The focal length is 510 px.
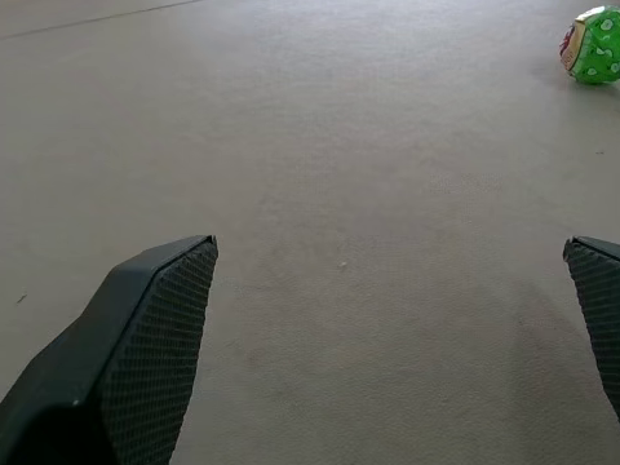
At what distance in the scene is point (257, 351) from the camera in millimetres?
112

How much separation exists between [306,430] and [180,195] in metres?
0.083

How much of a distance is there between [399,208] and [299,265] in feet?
0.110

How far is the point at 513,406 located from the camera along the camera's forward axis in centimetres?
9.7

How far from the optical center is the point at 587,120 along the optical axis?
161 millimetres

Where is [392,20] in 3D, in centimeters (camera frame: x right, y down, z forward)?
(3.8, -9.9, 23.2)

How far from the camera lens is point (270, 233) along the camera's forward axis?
0.138 metres

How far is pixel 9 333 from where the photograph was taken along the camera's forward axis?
12.2cm

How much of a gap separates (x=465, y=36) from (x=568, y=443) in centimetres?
17.6

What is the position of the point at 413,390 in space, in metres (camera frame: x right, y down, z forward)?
(0.021, 0.032, 0.102)

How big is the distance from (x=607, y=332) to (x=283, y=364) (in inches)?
2.46

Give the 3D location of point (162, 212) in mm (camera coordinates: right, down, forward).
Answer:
(-42, -6, 148)

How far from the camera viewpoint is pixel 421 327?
4.43 inches

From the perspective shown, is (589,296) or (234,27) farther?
(234,27)

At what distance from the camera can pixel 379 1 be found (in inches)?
9.81

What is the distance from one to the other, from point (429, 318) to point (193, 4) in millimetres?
230

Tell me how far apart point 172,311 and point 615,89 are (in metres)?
0.173

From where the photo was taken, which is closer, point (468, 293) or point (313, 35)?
point (468, 293)

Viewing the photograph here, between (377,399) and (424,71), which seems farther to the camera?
(424,71)

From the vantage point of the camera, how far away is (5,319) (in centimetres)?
12.5

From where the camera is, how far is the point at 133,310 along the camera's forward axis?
0.069 metres
